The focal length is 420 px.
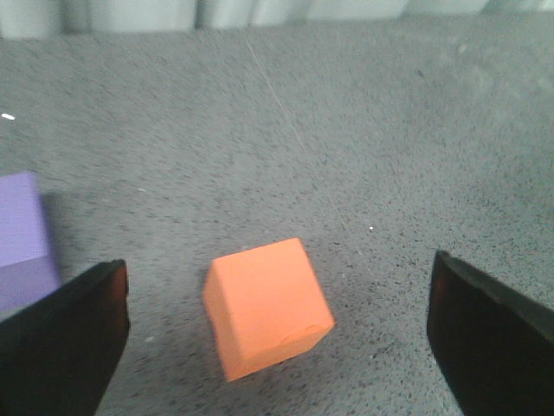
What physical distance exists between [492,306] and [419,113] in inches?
17.32

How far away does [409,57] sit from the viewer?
1.786 ft

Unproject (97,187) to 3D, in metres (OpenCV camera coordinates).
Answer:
(-0.142, -0.001, 0.336)

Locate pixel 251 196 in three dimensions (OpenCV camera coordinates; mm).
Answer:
(-23, 7, 367)

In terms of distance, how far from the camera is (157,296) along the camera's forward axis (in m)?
0.297

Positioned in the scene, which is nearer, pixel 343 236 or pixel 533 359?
pixel 533 359

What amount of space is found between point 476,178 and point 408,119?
3.77 inches

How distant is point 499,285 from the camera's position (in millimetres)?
82

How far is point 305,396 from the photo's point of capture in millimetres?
283

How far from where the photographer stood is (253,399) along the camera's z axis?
0.274m

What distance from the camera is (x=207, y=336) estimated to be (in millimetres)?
290

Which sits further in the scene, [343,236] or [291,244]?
[343,236]

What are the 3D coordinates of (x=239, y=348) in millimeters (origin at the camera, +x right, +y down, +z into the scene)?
(-21, 88, 235)

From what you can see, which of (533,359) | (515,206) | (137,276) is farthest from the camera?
(515,206)

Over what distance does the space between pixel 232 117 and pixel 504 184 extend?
29.4 cm

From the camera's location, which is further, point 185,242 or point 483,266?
point 483,266

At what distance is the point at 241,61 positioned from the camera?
0.463m

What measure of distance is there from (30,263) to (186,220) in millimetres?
121

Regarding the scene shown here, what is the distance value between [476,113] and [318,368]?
1.214ft

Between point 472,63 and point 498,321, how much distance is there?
1.885 ft

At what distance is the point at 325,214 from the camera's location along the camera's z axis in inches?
14.78

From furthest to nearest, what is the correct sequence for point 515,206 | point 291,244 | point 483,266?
1. point 515,206
2. point 483,266
3. point 291,244

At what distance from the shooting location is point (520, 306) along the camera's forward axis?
0.242ft
